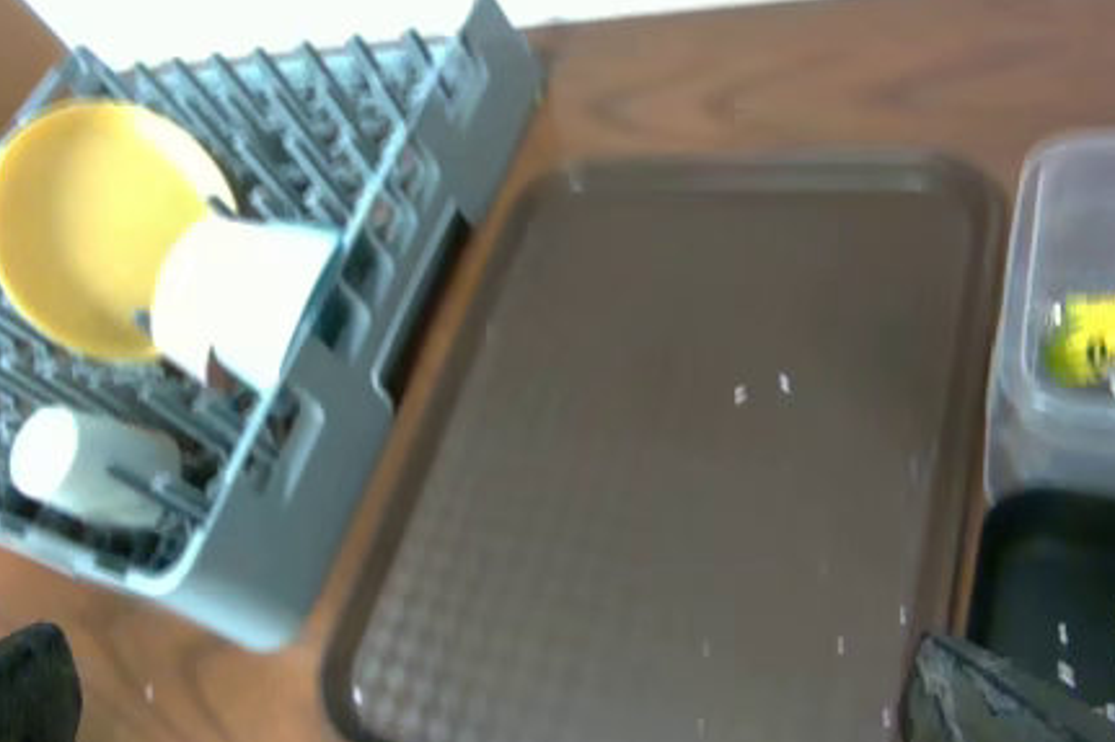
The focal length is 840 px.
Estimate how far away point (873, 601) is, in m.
0.381
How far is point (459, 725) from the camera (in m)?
0.434
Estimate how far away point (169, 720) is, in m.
0.512
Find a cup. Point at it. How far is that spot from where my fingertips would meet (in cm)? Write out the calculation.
Where the fingertips would meet: pixel (476, 703), depth ≈ 9.5 cm
Cup: pixel (68, 448), depth ≈ 50.9 cm
Ahead = object depth - fingertip depth = 50.9 - 9.5 = 41.4 cm
Right of the fingertips ≈ -25.0 cm
Down from the fingertips ≈ -0.2 cm
Straight-line distance = √(ahead² + right² + down²) = √(41.4² + (-25.0)² + (-0.2)²) = 48.4 cm
